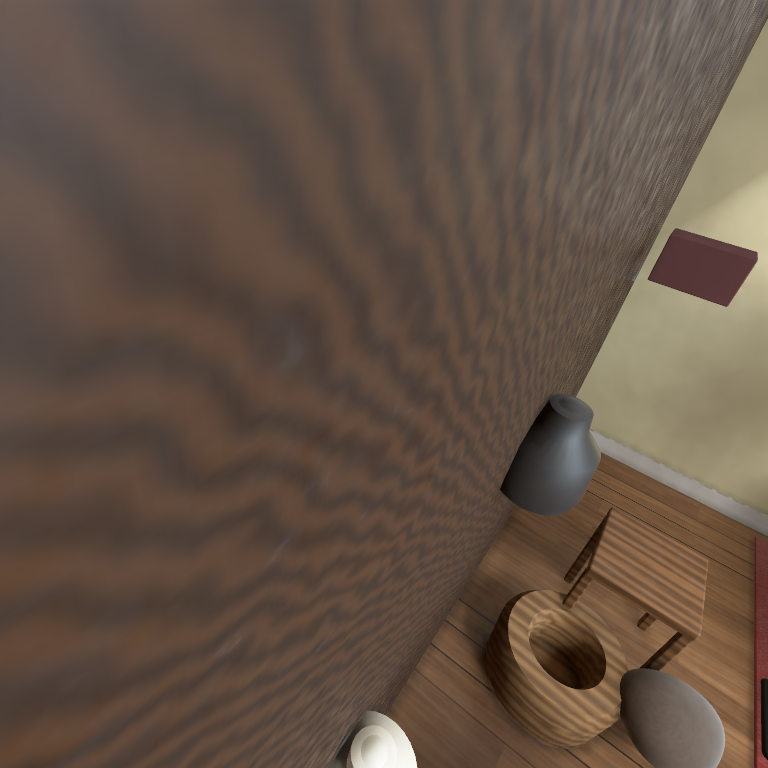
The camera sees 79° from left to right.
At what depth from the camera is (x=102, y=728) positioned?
0.231 meters

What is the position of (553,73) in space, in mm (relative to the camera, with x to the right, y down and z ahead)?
(118, -217, 324)

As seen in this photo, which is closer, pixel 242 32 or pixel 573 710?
pixel 242 32

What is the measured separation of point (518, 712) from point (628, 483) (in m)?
1.755

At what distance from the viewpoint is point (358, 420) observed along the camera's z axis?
0.318 meters

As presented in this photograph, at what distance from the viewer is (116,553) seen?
18.4 cm

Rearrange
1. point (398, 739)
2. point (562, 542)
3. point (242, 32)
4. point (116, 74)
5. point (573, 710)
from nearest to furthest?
point (116, 74) < point (242, 32) < point (398, 739) < point (573, 710) < point (562, 542)

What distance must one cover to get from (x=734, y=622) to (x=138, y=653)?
2954mm

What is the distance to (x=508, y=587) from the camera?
7.351ft

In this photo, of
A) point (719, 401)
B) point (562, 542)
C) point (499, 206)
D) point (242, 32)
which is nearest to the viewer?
point (242, 32)

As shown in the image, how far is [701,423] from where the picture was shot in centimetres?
277.8

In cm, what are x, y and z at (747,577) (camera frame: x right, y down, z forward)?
(197.7, 105.3, 252.4)

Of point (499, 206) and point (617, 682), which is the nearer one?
point (499, 206)

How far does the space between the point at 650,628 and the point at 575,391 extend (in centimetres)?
116.2

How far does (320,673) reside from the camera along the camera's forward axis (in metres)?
0.563

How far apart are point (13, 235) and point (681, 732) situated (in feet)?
7.060

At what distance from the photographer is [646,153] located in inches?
31.95

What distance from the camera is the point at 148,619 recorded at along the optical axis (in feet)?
0.728

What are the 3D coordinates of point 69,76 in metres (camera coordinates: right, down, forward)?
(-0.070, -0.069, 0.104)

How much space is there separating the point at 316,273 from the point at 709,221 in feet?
9.368

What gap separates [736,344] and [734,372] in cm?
16.5

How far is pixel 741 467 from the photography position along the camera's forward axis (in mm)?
2749

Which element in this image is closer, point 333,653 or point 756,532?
point 333,653
